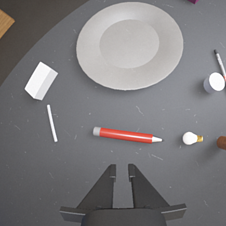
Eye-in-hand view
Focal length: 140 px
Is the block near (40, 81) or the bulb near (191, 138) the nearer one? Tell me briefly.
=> Pretty sure it's the bulb.
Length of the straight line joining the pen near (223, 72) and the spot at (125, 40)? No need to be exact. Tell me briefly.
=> roughly 21 cm
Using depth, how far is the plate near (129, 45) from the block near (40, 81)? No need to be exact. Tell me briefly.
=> Approximately 20 cm.
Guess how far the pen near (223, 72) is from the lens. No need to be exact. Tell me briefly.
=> That's 22 cm.
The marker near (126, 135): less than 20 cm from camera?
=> No.
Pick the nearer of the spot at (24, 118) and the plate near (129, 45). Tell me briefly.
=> The plate near (129, 45) sits closer.
